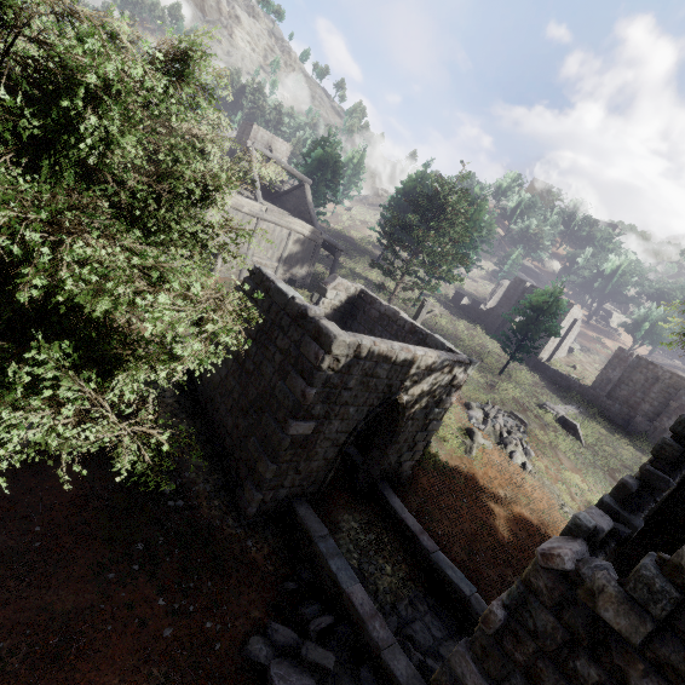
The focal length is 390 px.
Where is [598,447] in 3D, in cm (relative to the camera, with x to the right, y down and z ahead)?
(1773, 722, 2743)

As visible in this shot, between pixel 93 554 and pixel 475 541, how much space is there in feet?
35.5

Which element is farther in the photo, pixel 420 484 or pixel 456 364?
pixel 420 484

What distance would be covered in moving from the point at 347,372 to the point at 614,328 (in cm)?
8276

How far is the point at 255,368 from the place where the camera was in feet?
32.0

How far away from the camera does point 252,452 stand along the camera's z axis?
9.30m

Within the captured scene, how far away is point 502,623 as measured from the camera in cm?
489

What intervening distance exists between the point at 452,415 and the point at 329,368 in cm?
1251

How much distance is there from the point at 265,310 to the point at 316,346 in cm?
238

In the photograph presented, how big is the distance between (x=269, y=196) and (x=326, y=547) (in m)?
28.5

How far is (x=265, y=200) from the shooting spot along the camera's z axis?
97.0 ft

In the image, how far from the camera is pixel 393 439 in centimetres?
1127

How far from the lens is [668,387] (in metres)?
31.3

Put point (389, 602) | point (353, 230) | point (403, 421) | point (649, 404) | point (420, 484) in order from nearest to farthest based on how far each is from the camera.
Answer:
1. point (389, 602)
2. point (403, 421)
3. point (420, 484)
4. point (649, 404)
5. point (353, 230)

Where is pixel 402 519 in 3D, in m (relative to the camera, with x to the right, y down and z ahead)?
(1.68, 5.00, 11.12)

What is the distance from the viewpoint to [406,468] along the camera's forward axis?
12.7m

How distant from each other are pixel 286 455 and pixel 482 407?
16990mm

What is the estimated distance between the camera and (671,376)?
1230 inches

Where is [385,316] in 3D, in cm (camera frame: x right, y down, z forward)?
(157, -98, 1424)

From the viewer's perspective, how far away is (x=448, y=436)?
17.0m

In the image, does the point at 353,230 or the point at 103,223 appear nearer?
the point at 103,223

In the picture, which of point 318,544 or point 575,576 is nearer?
point 575,576

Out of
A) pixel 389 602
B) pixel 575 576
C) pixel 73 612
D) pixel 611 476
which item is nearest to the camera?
pixel 575 576
